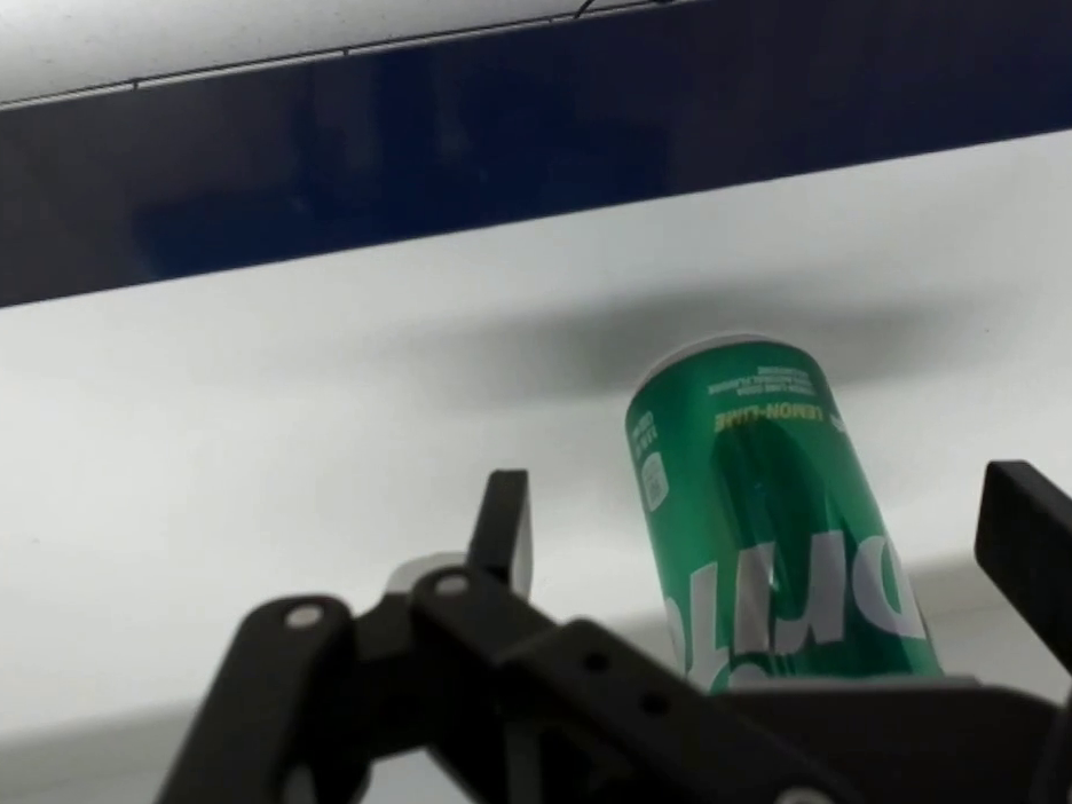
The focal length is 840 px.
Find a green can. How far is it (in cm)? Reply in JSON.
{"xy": [786, 588], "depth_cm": 17.5}
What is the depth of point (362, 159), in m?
0.192
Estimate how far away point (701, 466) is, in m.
0.200
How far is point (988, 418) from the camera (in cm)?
27.8
